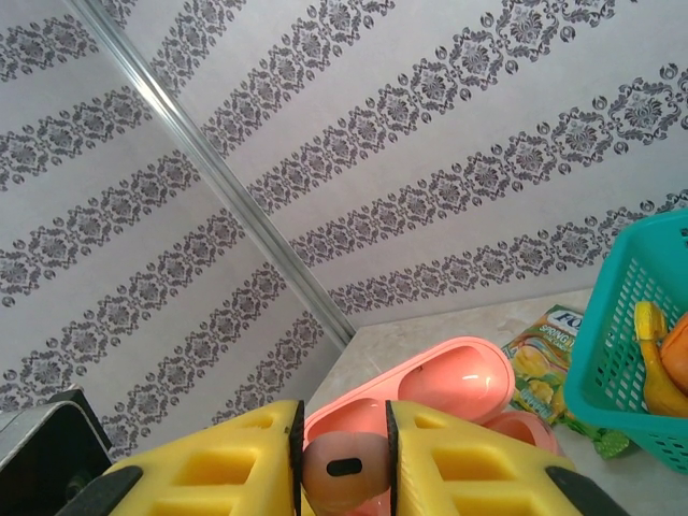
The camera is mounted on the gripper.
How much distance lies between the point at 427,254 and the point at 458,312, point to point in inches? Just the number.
4.6
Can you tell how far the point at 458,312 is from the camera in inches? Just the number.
28.4
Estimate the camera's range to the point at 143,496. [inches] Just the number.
2.2
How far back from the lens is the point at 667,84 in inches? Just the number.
15.8
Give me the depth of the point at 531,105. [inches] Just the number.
18.7
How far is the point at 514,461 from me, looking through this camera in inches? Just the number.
2.5
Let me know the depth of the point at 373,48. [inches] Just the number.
21.0
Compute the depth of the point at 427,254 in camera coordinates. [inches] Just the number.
27.3
